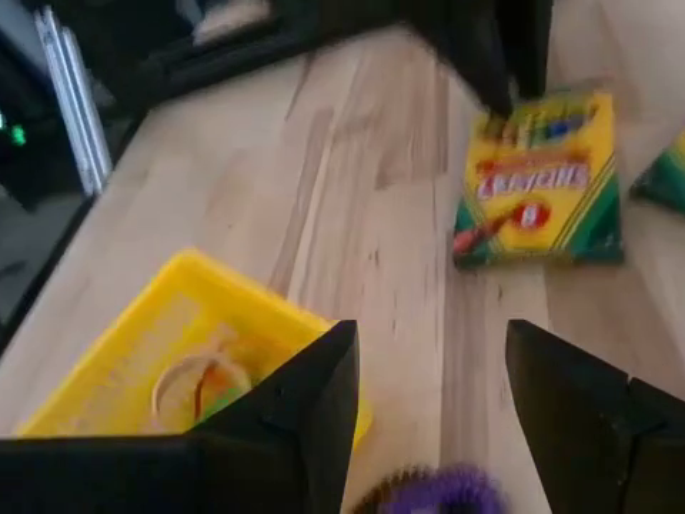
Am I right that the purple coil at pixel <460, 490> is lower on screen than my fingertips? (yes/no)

yes

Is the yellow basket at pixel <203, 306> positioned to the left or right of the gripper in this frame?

left

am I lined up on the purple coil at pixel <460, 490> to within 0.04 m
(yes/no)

no

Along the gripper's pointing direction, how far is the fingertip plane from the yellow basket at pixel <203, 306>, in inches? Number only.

3.9

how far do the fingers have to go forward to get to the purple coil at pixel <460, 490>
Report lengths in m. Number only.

0.017

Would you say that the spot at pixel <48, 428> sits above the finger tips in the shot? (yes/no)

no

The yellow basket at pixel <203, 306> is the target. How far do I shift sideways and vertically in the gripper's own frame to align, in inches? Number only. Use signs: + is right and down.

[-4.0, 1.6]

